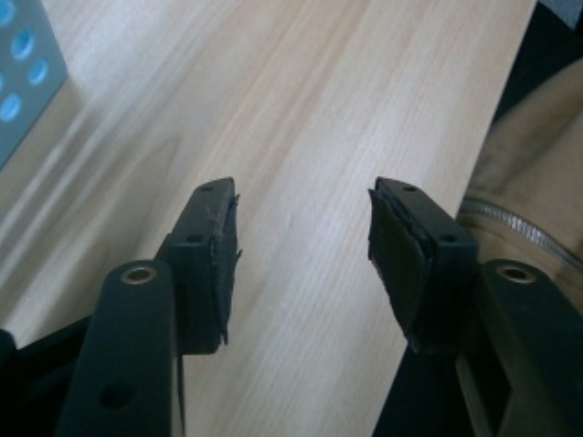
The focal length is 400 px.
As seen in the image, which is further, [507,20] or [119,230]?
[507,20]

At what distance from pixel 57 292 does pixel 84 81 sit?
8.2 centimetres

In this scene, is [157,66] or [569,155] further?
[569,155]

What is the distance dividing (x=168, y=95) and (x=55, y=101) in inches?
1.66

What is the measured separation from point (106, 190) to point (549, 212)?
0.225 metres

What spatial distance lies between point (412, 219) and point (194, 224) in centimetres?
4.8

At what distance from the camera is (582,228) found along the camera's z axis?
0.219m

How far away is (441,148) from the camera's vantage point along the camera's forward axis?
7.54 inches

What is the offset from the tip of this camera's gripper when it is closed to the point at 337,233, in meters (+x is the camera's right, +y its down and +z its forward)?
(0.018, 0.011, 0.062)

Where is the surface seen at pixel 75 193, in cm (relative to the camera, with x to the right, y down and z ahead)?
(-8.0, -0.9, 14.4)

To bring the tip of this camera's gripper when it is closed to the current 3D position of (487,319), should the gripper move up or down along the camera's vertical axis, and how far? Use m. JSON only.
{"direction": "down", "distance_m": 0.022}

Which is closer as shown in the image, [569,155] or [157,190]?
[157,190]

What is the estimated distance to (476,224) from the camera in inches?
8.44

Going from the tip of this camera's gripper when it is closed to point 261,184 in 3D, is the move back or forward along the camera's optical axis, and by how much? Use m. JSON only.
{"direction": "forward", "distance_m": 0.056}

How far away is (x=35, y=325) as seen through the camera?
13.3 cm

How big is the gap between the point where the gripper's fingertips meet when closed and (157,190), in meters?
0.070

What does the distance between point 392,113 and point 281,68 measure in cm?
5.6

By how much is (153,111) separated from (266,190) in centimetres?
5.5

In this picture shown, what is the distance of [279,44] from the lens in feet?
0.583

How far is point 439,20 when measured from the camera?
20.5cm

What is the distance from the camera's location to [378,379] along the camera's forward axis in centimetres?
16.3

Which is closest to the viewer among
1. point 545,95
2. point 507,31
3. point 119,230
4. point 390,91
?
point 119,230

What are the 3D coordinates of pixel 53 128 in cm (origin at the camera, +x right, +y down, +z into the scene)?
(-9.0, -3.4, 14.6)

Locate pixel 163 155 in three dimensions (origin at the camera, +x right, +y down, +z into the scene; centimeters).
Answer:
(-5.1, -2.5, 15.5)

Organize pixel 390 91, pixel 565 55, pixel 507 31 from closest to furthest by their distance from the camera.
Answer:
pixel 390 91, pixel 507 31, pixel 565 55

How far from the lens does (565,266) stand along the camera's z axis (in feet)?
0.706

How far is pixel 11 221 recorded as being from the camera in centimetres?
13.6
